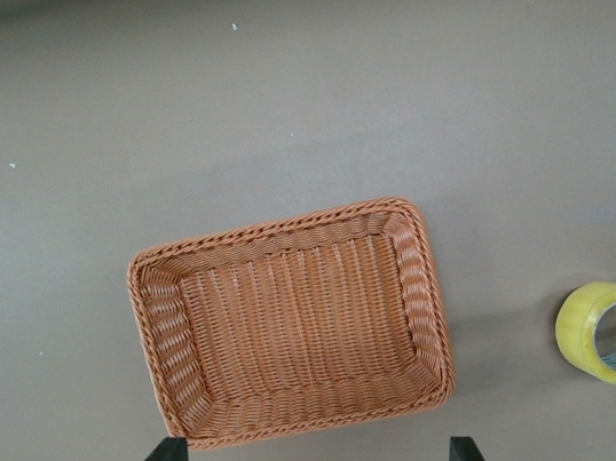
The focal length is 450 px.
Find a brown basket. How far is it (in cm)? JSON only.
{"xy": [151, 342], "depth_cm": 50.7}
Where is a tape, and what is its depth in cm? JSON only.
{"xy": [614, 332], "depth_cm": 55.0}
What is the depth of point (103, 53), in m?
0.540
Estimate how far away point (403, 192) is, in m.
0.542
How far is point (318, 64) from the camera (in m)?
0.532
